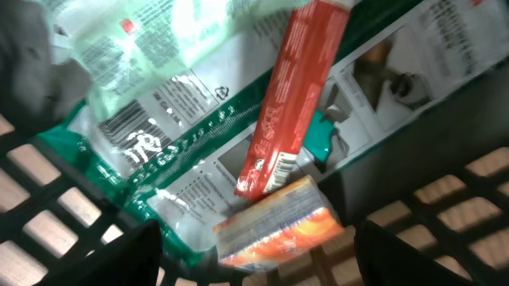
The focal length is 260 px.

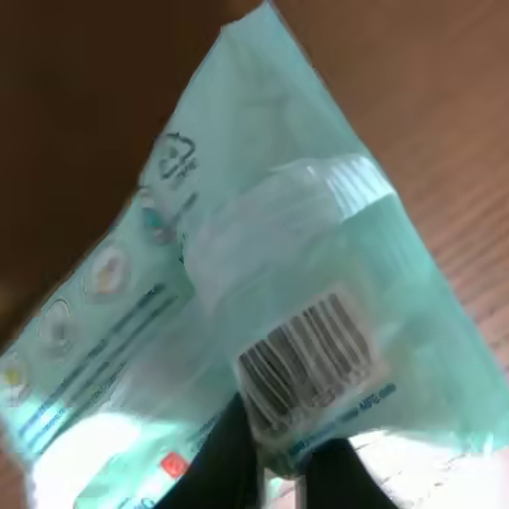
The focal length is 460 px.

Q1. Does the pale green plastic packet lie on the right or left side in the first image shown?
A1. Left

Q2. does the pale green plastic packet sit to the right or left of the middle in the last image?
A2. Right

